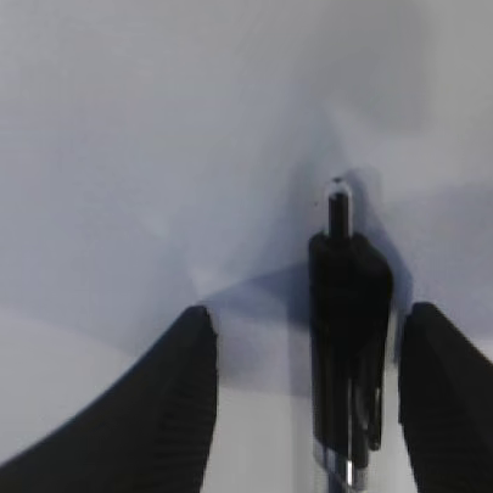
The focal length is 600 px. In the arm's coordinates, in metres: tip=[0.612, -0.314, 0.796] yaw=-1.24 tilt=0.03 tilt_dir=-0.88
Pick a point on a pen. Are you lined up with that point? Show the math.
Pen: pixel (351, 278)
Going straight down, the gripper lands at: (306, 322)
Gap right in the image ≈ 0.008 m
Gap up in the image ≈ 0.014 m
Image right, in the arm's axes = (cos(yaw), sin(yaw)) = (cos(-1.24), sin(-1.24)) = (0.325, -0.946)
Image up, in the arm's axes = (-sin(yaw), cos(yaw)) = (0.946, 0.325)
Move = gap right × image right + gap up × image up = 0.008 × (0.325, -0.946) + 0.014 × (0.946, 0.325) = (0.016, -0.003) m
Target = tip + move = (0.612, -0.314) + (0.016, -0.003) = (0.628, -0.317) m
Length of the move = √(0.016² + (-0.003)²) = 0.016 m
Lined up (within 0.02 m)? 0.016 < 0.02, so yes
